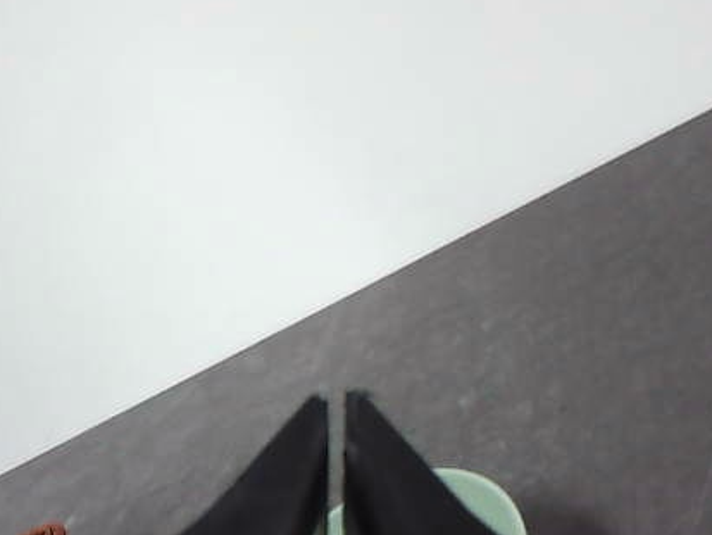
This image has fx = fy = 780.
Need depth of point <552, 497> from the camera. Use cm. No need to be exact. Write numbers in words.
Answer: Thirty-nine centimetres
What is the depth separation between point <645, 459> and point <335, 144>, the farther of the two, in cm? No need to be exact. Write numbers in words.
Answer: Thirty-seven centimetres
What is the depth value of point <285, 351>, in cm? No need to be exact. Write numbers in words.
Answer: Seventy-seven centimetres
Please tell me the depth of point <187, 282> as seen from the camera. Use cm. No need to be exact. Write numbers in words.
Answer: Eighty-three centimetres
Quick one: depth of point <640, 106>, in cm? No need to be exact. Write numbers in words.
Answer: Sixty-nine centimetres
